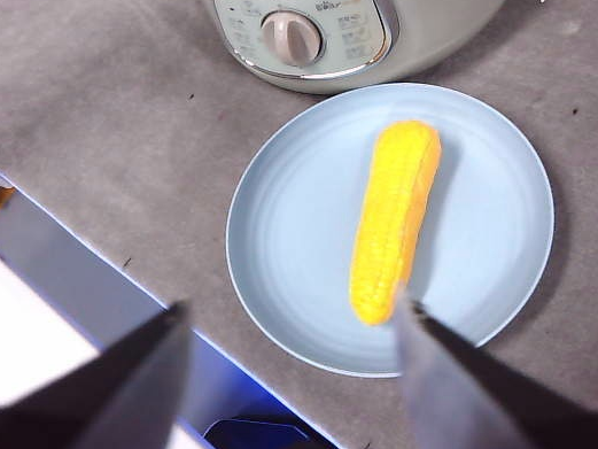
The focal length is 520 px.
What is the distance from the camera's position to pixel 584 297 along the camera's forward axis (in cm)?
28.5

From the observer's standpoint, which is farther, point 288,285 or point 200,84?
point 200,84

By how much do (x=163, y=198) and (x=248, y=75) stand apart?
0.13 meters

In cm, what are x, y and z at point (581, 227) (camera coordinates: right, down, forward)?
(16.4, 0.2, 30.3)

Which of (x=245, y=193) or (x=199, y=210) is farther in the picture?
(x=199, y=210)

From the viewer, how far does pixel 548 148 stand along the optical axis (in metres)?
0.33

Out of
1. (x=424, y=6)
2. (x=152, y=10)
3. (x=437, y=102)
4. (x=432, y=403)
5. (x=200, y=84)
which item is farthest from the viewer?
(x=152, y=10)

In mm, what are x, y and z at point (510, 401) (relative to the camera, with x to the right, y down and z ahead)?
(34, 28, 84)

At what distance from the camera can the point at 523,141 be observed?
0.31 metres

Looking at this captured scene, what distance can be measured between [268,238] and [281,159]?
2.41 inches

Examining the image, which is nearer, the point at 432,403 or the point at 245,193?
the point at 432,403

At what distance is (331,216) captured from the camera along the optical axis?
35.0 centimetres

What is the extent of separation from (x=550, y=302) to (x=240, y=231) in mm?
193

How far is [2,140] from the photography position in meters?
0.50

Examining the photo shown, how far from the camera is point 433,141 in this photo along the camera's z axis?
1.048 ft

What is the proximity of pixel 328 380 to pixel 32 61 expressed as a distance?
471 millimetres

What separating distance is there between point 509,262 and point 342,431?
0.439 feet

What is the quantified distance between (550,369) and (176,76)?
0.38 metres

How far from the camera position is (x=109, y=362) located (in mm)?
94

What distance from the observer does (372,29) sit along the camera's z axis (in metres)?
0.32

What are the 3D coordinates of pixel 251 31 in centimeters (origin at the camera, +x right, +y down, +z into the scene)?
(-3.1, -12.9, 34.2)

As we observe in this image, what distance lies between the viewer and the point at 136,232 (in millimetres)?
401

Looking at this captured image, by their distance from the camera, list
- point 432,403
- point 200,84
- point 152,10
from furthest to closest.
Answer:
point 152,10, point 200,84, point 432,403
